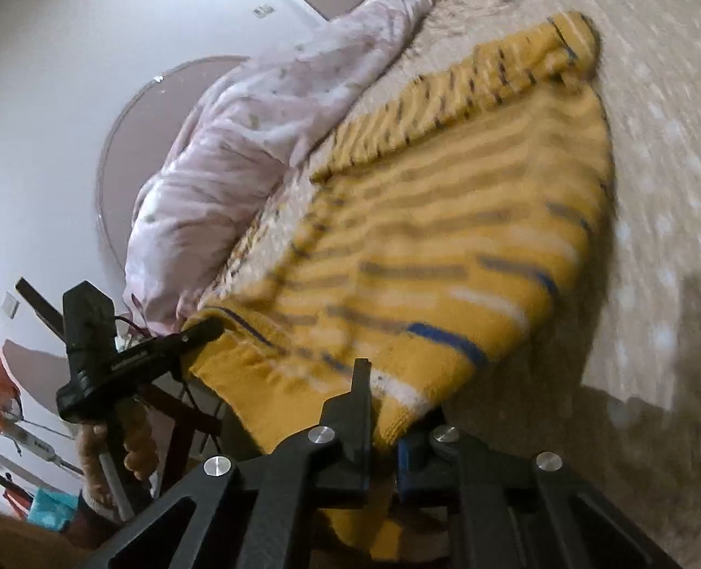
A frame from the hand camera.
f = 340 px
Work out how far the spot at pixel 468,227 is from the camera's viewpoint. Answer in inches. Reply in plain English.
It's 8.1 inches away.
Say the depth of the spot at pixel 255,3. Answer in inches. Reply in plain English.
It's about 62.4 inches away.
Which of the spot at pixel 126,143 and the spot at pixel 473,418 is at the front, depth-wise? Reply in plain English.
The spot at pixel 473,418, it seems.
Estimate the camera's range to the spot at pixel 207,352. Answer in inches. Reply in plain English.
Looks like 11.1 inches.
Give an estimate of the distance between the spot at pixel 98,228 and the spot at pixel 473,418. Answer in inches. Reply in plain English.
About 59.8 inches apart.
